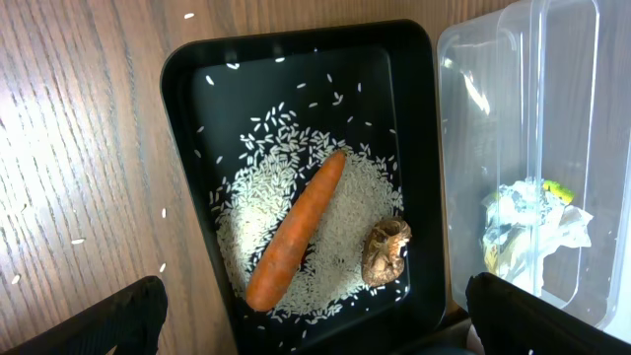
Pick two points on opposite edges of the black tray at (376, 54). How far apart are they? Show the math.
True span: about 19.0 cm
Edges: (195, 206), (438, 181)
Apparent span = sqrt((438 - 195)^2 + (206 - 181)^2) = 244 px
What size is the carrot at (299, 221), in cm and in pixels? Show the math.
True span: about 13.2 cm
Edges: (255, 310), (334, 153)
Apparent span = sqrt((334 - 255)^2 + (310 - 153)^2) = 176 px
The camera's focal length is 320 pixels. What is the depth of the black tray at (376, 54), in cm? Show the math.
Distance = focal length * true span / apparent span = 320 * 19.0 / 244 = 24.9 cm
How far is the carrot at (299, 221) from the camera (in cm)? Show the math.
Distance = focal length * true span / apparent span = 320 * 13.2 / 176 = 24.0 cm
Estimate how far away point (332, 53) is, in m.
0.242
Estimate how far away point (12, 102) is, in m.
0.177
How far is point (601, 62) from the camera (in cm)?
39.0
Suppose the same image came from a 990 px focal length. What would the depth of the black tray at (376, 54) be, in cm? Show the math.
Distance = focal length * true span / apparent span = 990 * 19.0 / 244 = 77.1 cm
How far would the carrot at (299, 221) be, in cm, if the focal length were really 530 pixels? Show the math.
Distance = focal length * true span / apparent span = 530 * 13.2 / 176 = 39.8 cm
